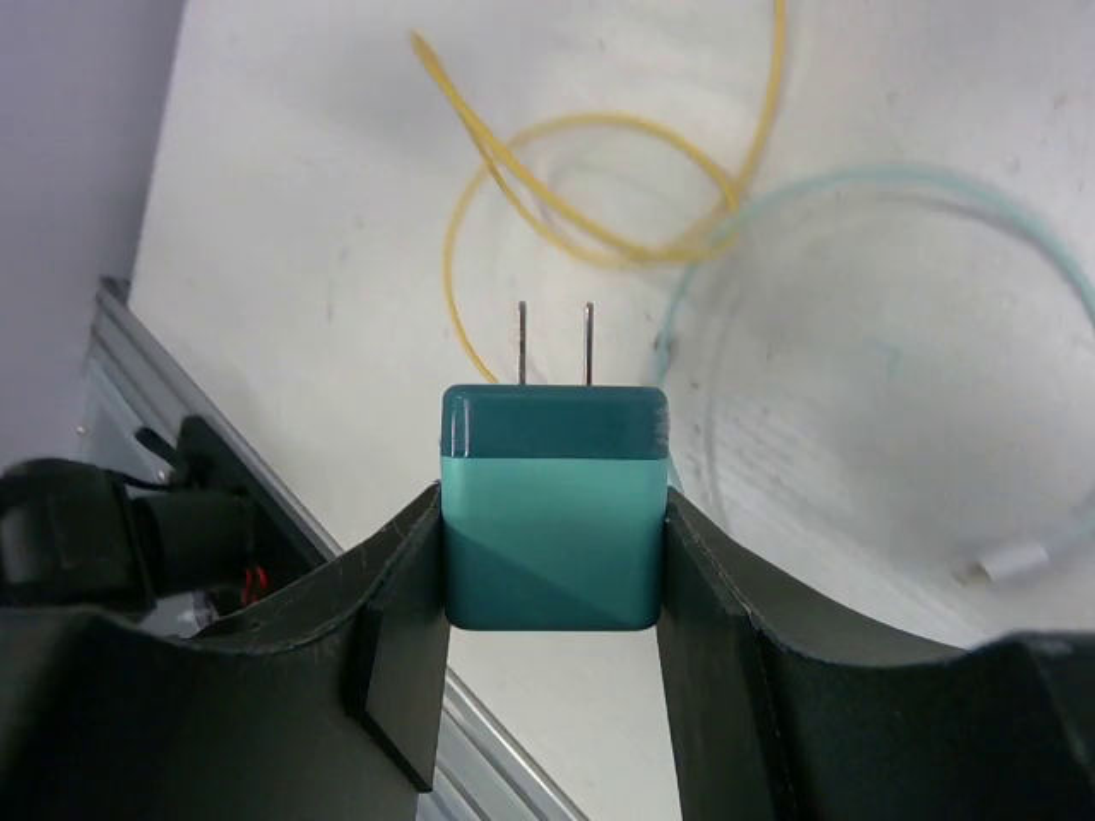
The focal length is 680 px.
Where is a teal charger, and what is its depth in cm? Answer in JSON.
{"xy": [553, 469], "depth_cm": 12.0}
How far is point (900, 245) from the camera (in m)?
0.206
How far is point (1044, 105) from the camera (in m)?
0.183
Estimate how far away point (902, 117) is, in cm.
20.4
